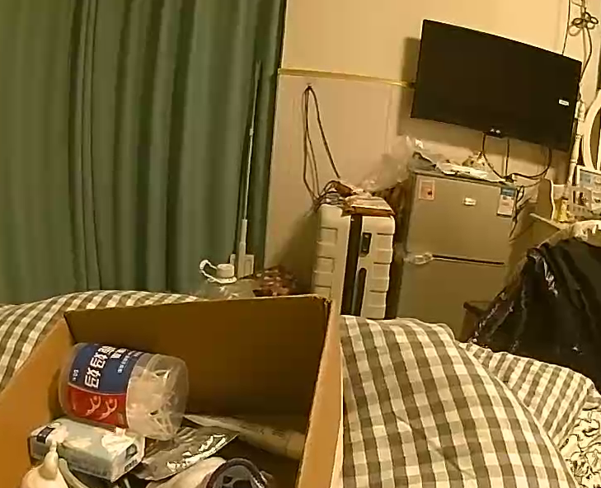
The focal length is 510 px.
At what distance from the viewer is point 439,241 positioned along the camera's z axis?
5.970ft

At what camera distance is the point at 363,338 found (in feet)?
1.398

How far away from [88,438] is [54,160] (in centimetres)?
203.9

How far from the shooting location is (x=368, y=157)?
214.0cm

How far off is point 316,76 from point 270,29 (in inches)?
11.73

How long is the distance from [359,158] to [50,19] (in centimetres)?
145.6

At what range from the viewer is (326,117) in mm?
2130

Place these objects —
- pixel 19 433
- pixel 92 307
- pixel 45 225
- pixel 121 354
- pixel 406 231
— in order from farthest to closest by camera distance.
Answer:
pixel 45 225 > pixel 406 231 > pixel 92 307 > pixel 121 354 > pixel 19 433

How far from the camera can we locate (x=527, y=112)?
2.009 metres

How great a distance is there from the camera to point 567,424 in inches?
18.81

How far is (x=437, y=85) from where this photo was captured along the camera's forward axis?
2.015m

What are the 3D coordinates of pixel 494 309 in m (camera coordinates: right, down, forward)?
(0.498, 0.155, 1.235)

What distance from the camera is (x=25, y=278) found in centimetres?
180.2

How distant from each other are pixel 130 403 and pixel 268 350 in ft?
0.353

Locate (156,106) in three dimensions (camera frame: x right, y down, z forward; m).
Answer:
(-0.631, -0.628, 2.147)

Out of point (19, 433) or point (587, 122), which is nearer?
point (19, 433)

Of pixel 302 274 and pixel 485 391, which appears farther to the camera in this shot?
pixel 302 274

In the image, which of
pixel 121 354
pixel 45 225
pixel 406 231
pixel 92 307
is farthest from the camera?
pixel 45 225

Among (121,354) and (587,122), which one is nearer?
(121,354)

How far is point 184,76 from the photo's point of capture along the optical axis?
2.124 m

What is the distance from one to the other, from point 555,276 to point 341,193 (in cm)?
101.2

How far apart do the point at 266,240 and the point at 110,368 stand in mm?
1926

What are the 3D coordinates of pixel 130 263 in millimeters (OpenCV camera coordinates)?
(-795, 69, 2301)
